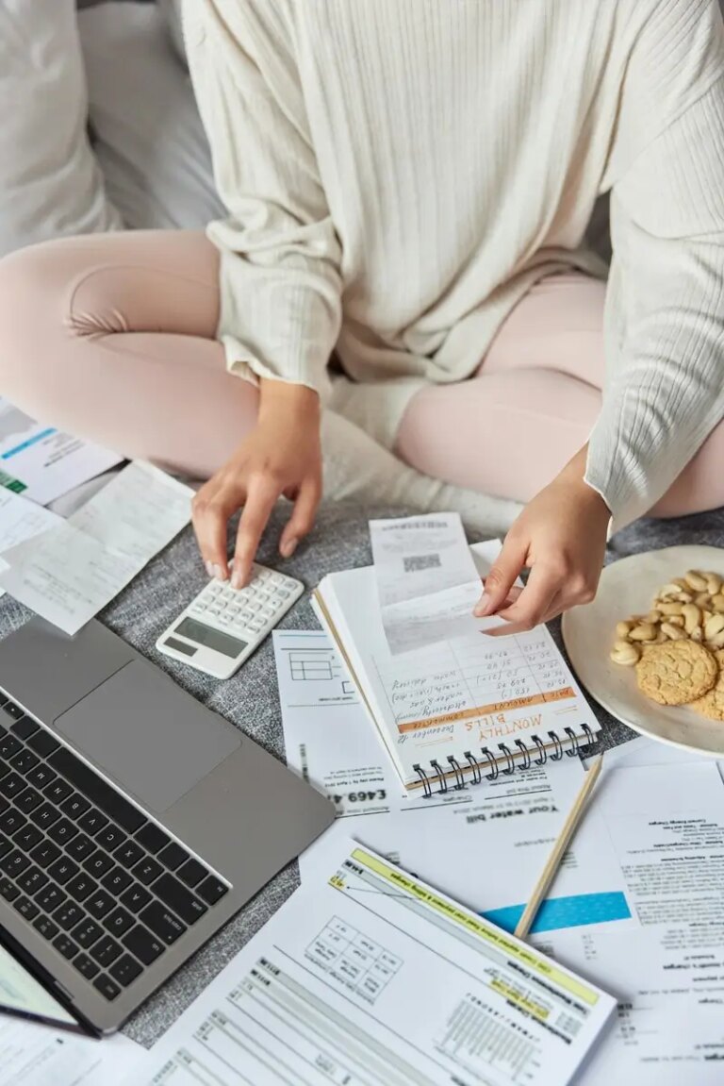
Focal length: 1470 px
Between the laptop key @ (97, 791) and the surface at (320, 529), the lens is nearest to the laptop key @ (97, 791).
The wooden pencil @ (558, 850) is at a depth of 42.2 inches.
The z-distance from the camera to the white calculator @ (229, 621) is 49.4 inches.
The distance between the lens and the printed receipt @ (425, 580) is 49.9 inches.
